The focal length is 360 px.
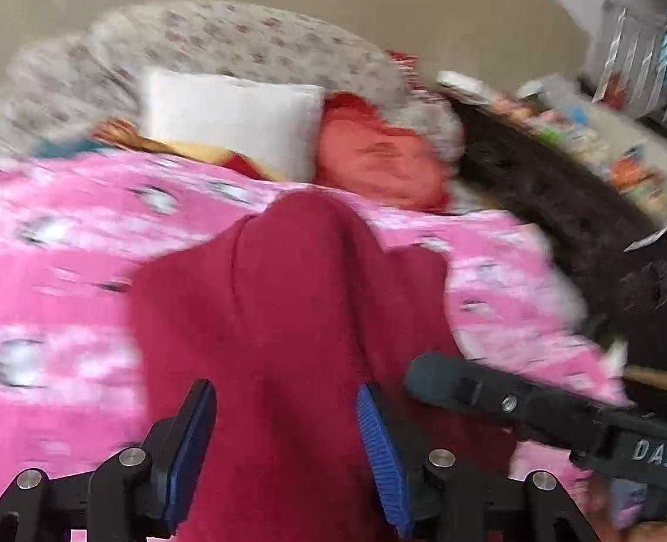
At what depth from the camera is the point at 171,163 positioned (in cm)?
45.0

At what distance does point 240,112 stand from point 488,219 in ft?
1.945

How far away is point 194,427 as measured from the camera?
0.086 metres

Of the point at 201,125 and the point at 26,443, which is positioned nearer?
the point at 26,443

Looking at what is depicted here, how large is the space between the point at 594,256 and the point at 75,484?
1.182 metres

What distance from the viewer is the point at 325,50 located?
0.841 metres

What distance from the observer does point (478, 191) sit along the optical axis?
1.260 metres

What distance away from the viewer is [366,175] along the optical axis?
857 mm

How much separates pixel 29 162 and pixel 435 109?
1.107 m

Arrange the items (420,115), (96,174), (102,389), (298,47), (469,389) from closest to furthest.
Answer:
(469,389), (102,389), (96,174), (298,47), (420,115)

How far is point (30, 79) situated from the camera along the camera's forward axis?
53.0 cm

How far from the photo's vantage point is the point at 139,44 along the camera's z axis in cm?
63.9

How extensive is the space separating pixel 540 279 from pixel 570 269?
449mm

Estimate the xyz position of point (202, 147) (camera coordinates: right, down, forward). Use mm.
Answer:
(-250, -247, 650)

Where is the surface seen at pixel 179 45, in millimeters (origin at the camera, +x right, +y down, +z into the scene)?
(-340, -548, 681)

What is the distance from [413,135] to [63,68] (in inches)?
36.57

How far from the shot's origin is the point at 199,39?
0.697 meters

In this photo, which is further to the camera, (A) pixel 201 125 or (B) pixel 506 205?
(B) pixel 506 205

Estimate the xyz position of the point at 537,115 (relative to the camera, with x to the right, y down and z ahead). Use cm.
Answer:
(80.5, -61.2, 115.3)

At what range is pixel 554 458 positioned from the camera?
28.9 cm

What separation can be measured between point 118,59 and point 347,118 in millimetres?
598

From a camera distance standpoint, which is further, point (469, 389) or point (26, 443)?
point (26, 443)

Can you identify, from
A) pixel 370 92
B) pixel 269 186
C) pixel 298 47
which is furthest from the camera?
pixel 370 92
